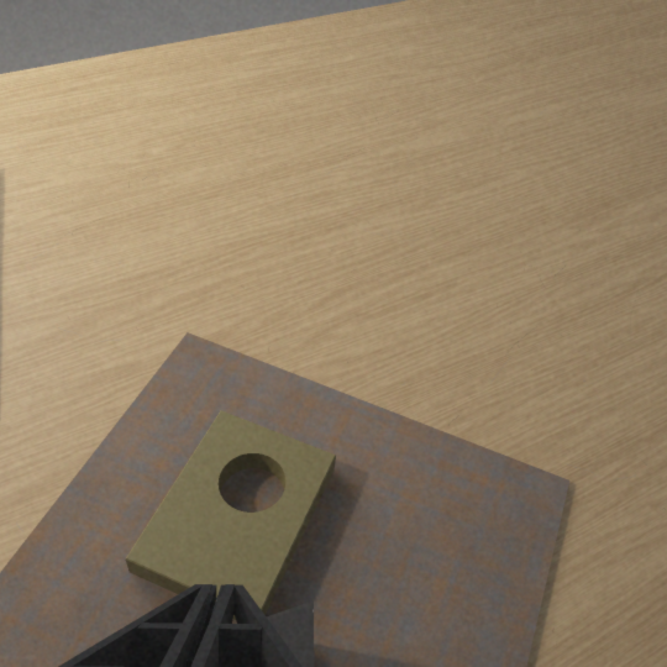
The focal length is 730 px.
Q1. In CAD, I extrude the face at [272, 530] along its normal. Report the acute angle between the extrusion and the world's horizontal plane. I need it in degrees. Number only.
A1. 90

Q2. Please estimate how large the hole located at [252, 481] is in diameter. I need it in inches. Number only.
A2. 1

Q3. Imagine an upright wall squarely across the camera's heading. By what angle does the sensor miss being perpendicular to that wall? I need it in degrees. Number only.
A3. 42

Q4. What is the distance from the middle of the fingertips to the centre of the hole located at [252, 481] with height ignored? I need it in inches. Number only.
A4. 4

